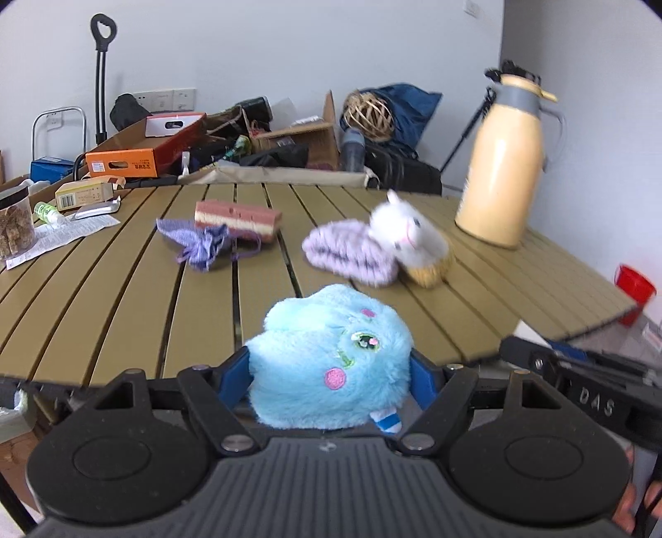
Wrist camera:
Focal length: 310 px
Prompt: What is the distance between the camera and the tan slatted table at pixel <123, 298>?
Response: About 9.8 in.

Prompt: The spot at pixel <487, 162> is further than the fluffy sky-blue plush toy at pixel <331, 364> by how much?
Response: About 13.3 in.

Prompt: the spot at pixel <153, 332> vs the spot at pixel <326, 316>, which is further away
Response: The spot at pixel <153, 332>.

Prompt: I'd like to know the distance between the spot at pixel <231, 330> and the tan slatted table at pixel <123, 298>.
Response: About 4.7 in.

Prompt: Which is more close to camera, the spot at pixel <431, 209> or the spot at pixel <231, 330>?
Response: The spot at pixel <231, 330>.

